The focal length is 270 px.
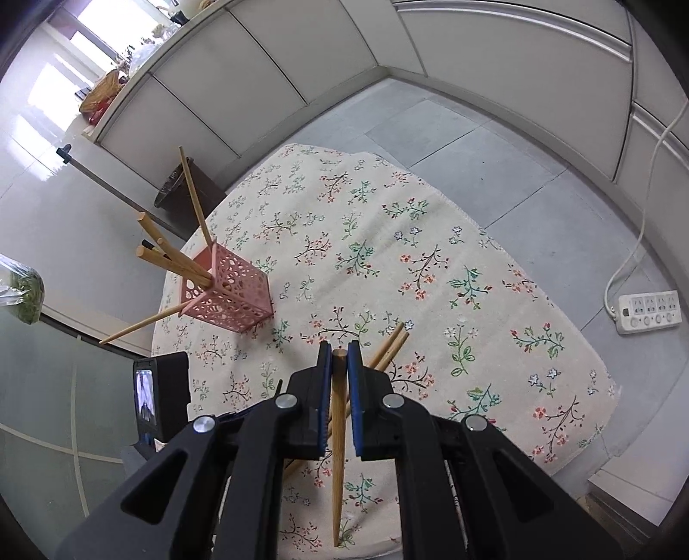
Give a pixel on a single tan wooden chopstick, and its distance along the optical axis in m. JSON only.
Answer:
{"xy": [339, 448], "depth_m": 0.127}

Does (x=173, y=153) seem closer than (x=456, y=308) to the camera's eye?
No

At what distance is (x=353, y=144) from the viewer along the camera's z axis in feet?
2.83

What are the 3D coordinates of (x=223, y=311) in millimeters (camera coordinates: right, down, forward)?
(-140, 32, 298)

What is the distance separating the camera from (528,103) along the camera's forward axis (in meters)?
0.41

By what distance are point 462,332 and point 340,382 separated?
0.14 metres

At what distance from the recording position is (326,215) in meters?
0.36

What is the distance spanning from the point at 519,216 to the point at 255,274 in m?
0.55

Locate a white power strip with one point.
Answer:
[648, 312]

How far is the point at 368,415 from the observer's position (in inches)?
2.72

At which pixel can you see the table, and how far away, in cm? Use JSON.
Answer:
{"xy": [430, 330], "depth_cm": 23.2}

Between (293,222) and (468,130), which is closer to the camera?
(293,222)

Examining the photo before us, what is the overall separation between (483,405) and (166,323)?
0.57 meters

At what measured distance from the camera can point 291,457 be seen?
0.06 metres

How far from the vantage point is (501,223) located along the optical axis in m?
0.50

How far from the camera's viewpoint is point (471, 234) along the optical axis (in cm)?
24.9

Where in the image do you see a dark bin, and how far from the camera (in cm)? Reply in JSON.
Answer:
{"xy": [177, 190], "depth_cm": 84.9}

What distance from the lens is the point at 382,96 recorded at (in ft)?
3.08

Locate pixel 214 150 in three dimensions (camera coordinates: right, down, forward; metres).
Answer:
(-0.585, -0.630, 1.025)

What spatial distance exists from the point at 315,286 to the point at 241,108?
3.510 ft

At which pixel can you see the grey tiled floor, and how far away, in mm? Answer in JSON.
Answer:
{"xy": [495, 142], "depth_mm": 580}

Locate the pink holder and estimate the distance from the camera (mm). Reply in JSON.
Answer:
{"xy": [233, 293], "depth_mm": 284}
